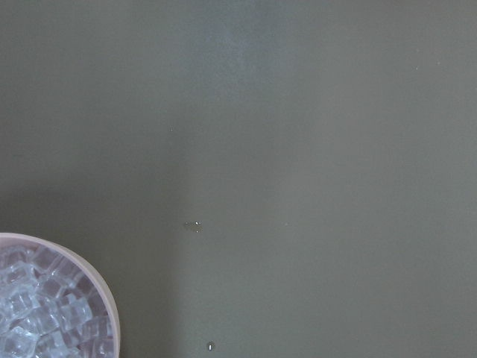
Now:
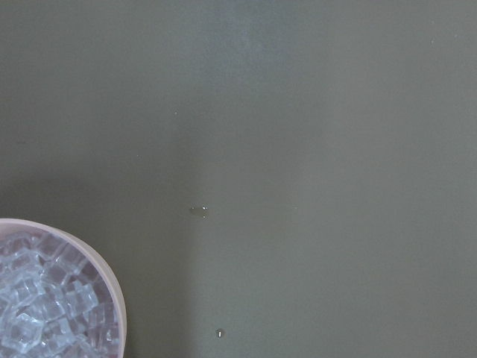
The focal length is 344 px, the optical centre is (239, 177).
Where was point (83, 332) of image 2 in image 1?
[77, 345]
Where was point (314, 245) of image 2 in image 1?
[303, 260]
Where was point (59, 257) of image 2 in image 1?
[55, 271]
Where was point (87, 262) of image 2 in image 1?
[83, 276]
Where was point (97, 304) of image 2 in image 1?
[91, 318]
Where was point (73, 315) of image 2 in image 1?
[67, 328]
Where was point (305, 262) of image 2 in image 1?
[294, 276]
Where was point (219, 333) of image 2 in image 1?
[209, 347]
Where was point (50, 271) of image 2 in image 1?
[45, 285]
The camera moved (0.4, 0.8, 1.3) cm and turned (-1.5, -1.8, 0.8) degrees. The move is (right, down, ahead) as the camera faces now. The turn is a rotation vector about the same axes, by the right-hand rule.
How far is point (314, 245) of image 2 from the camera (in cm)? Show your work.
Same point in image 1: (303, 260)
Lens distortion: small
Without the rotation = (303, 260) rotated by (1.5, 1.8, -0.8) degrees = (315, 250)
Parallax in y = 250 - 245 = 5 px, too small to triangulate
Depth: about 39.1 cm
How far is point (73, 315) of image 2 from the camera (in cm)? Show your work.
Same point in image 1: (67, 328)
Lens distortion: small
Without the rotation = (67, 328) rotated by (1.5, 1.8, -0.8) degrees = (84, 317)
Parallax in x = 84 - 73 = 11 px
Pixels from centre = 84 - 239 = -155 px
Depth = (focal length * move right - pixels from centre * move ahead) / parallax = (344 * 0.4 - (-155) * 1.3) / 11 = (137.6 - (-201.5)) / 11 = 339.1 / 11 = 30.8 cm
